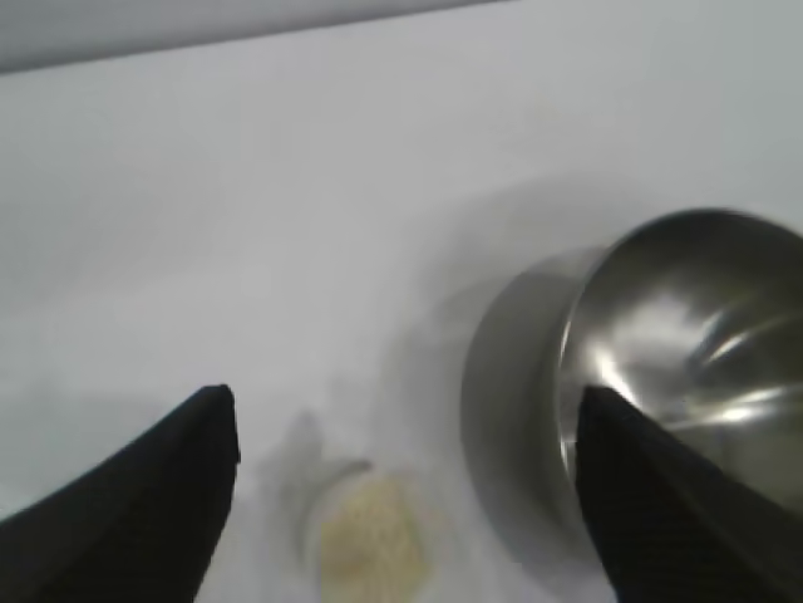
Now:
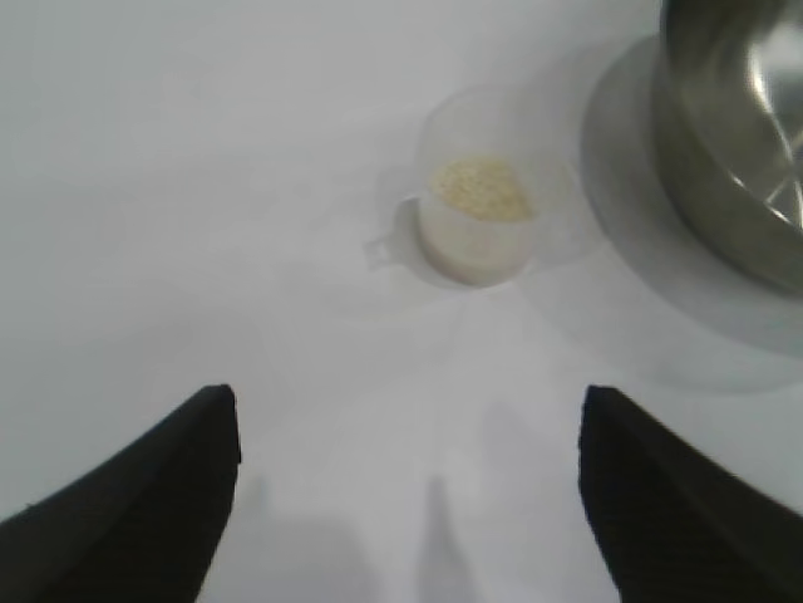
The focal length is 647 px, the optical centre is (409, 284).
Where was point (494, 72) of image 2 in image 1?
[358, 355]
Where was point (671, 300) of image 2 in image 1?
out of view
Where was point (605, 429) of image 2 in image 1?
on the gripper
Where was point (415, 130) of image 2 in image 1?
[274, 444]
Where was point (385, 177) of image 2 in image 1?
[241, 517]
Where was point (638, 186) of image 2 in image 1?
[502, 492]
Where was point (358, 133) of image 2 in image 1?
hidden
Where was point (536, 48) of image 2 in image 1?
[400, 320]
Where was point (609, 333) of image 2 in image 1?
out of view
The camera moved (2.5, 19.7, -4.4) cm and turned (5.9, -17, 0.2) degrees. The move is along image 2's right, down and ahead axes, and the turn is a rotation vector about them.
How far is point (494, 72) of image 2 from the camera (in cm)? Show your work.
In image 1: (358, 355)
Lens distortion: small
Without the rotation = (358, 355) rotated by (-5.9, 17, -0.2) degrees = (554, 426)
Parallax in y = 426 - 72 = 354 px
Pixels from centre = 426 - 284 = 142 px
Depth = (focal length · move down - pixels from centre · move ahead) / parallax = (647 · 19.7 - 142 · (-4.4)) / 354 = (12745.9 - (-624.8)) / 354 = 13370.7 / 354 = 37.8 cm
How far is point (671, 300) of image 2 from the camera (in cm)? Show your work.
In image 1: out of view, so can't triangulate
Depth ≈ 32.1 cm
